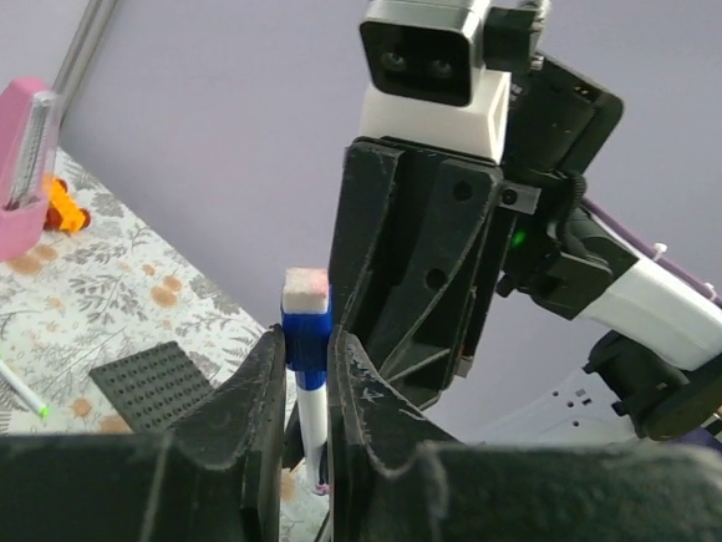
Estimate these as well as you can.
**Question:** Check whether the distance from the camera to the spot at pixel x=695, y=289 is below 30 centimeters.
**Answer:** No

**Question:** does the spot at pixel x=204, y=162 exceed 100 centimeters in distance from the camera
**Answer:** No

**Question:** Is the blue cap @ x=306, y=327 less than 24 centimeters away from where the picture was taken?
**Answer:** Yes

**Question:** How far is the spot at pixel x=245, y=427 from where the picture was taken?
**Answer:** 7.9 centimeters

